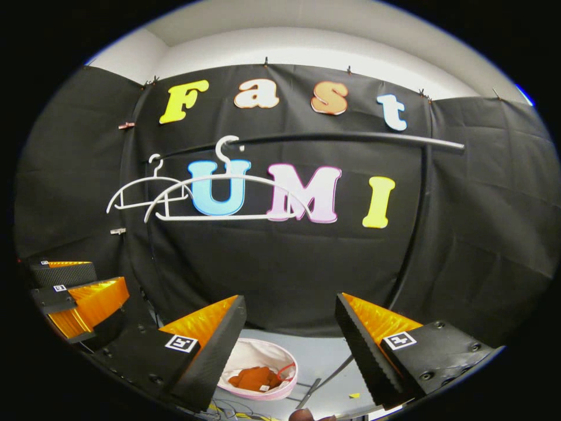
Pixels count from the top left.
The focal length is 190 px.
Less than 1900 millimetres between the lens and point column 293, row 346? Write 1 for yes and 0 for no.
1

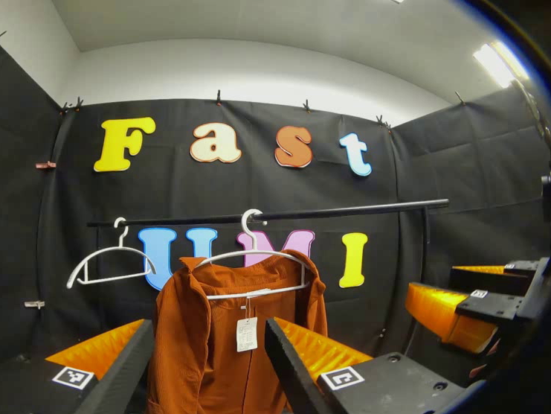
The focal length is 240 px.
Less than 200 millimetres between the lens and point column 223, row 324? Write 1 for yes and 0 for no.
0

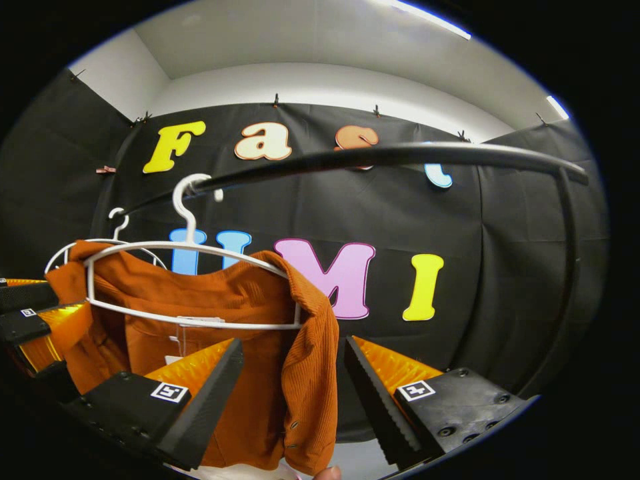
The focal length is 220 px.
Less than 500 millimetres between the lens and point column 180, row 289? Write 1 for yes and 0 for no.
1

